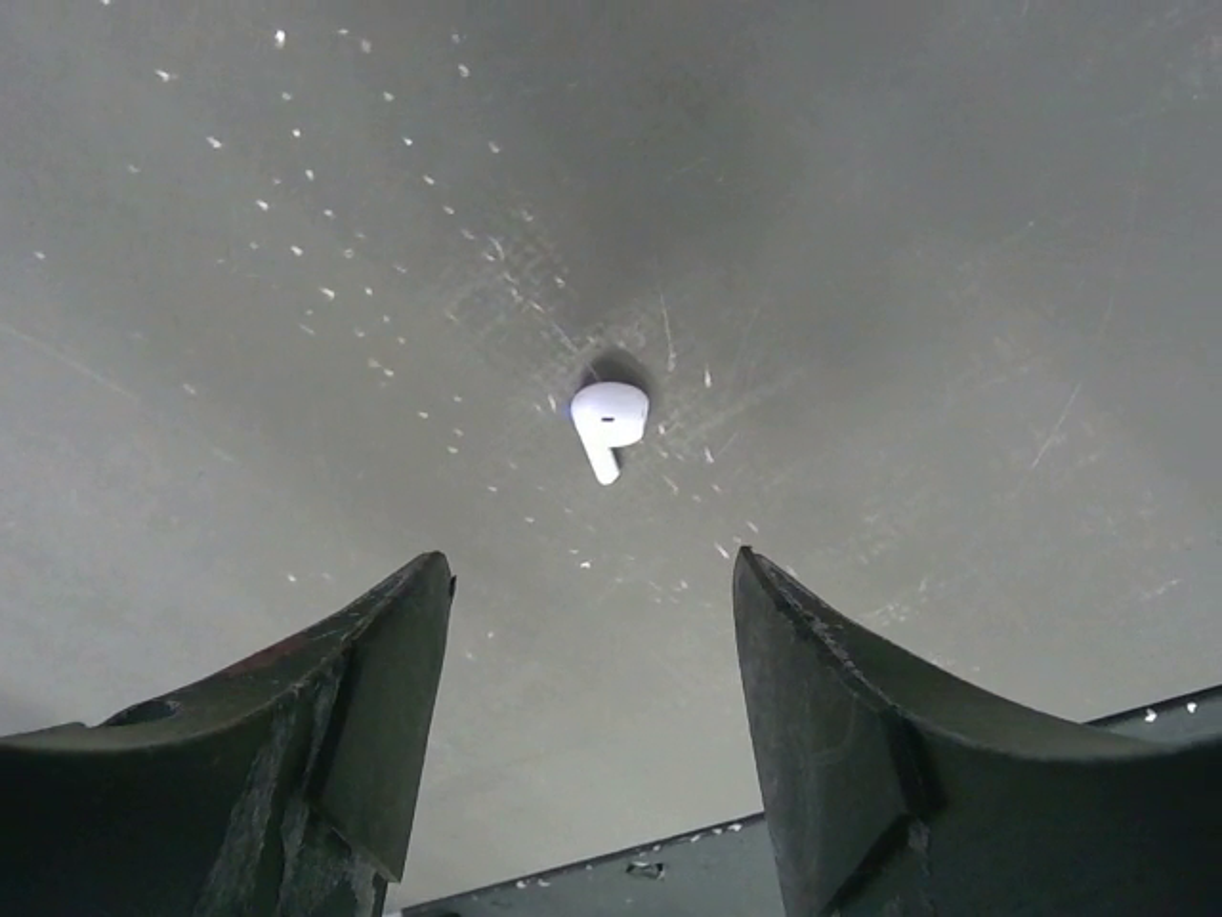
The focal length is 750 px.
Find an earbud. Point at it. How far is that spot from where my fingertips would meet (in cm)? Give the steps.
Where the fingertips would meet: pixel (592, 566), depth: about 14.9 cm
Earbud: pixel (608, 409), depth: about 17.2 cm
Ahead = object depth - fingertip depth = 17.2 - 14.9 = 2.3 cm
Right of the fingertips: about 0.3 cm
Down from the fingertips: about -3.3 cm
Straight-line distance = sqrt(ahead^2 + right^2 + down^2) = sqrt(2.3^2 + 0.3^2 + (-3.3)^2) = 4.0 cm
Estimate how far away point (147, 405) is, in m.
0.222
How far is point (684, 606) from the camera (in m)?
0.225
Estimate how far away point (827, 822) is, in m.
0.087
